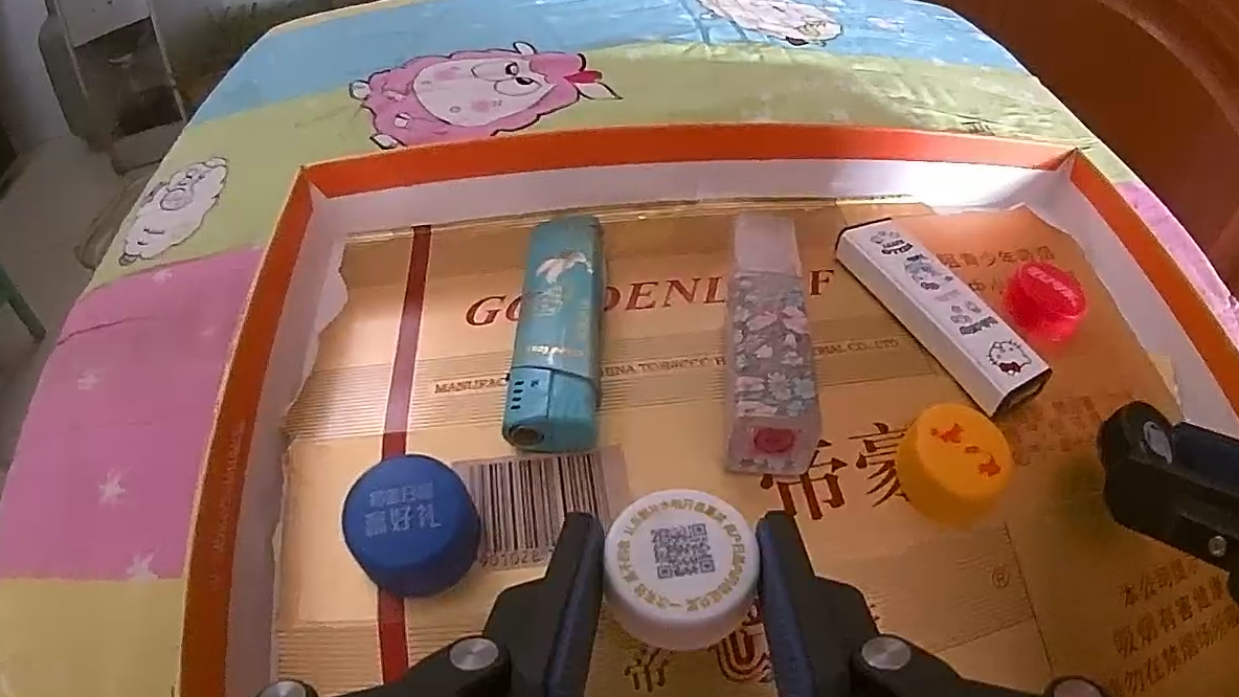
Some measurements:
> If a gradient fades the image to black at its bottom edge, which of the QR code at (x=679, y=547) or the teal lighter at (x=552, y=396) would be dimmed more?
The QR code.
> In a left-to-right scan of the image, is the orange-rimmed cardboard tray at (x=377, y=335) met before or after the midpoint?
Before.
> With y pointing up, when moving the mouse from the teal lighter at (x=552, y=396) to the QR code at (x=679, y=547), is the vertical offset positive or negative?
Negative.
